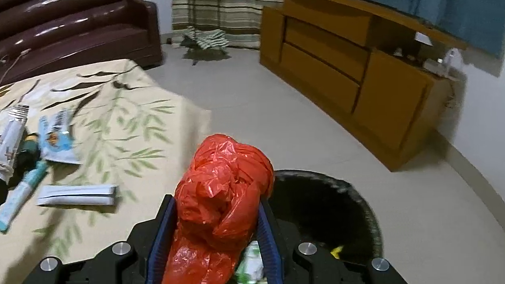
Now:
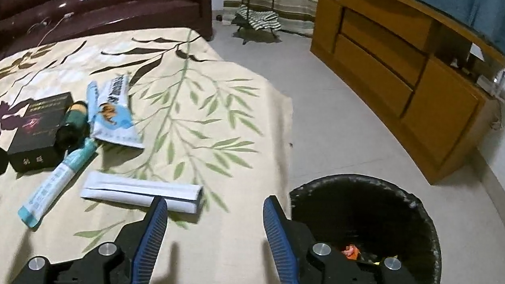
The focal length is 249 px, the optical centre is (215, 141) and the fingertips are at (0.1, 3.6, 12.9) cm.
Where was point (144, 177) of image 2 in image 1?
[79, 184]
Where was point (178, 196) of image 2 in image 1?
[99, 193]
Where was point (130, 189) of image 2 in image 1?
[67, 193]
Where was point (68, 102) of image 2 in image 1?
[24, 134]
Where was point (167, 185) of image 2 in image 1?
[93, 186]
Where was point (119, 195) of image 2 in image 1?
[61, 198]
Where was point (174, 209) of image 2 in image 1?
[97, 203]
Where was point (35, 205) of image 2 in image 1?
[5, 214]
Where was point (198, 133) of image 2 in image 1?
[120, 148]
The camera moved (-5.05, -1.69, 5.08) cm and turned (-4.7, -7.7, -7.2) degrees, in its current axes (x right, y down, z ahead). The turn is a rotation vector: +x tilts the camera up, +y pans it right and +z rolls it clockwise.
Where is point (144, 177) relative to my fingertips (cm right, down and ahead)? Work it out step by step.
Match in image 1: (79, 184)
Lens distortion: too large to triangulate
Estimated depth ≈ 17.7 cm
Right of the camera ≈ -5.3 cm
Down from the camera ≈ 2.7 cm
From the fingertips = (right, down, depth) - fingertips = (-5.3, 2.7, 17.7) - (0.1, 3.6, 12.9) = (-5.4, -0.9, 4.8) cm
Would the fingertips close on that exact spot? no
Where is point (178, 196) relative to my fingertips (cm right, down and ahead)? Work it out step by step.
Match in image 1: (99, 193)
Lens distortion: too large to triangulate
Estimated depth ≈ 14.7 cm
Right of the camera ≈ -2.2 cm
Down from the camera ≈ 3.4 cm
From the fingertips = (right, down, depth) - fingertips = (-2.2, 3.4, 14.7) - (0.1, 3.6, 12.9) = (-2.3, -0.2, 1.8) cm
Would the fingertips close on that exact spot? no
